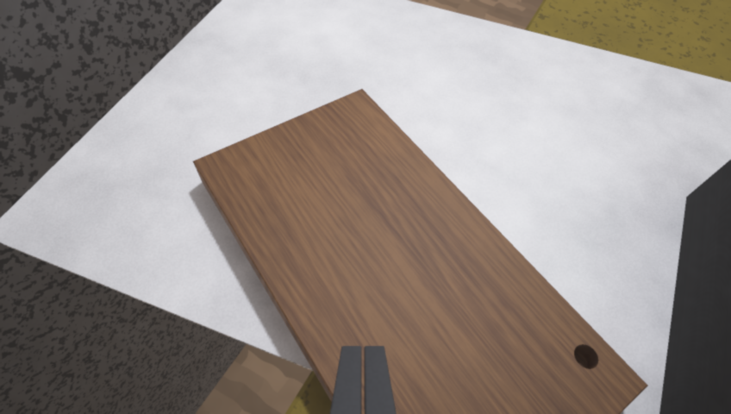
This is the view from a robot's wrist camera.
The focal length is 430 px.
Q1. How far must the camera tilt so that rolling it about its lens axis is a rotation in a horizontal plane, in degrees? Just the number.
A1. 34

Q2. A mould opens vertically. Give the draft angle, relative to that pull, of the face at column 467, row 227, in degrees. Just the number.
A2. 90

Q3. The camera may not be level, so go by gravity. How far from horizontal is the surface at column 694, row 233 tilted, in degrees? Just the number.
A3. 90

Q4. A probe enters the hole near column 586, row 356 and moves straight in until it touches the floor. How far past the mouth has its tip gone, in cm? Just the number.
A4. 0.8

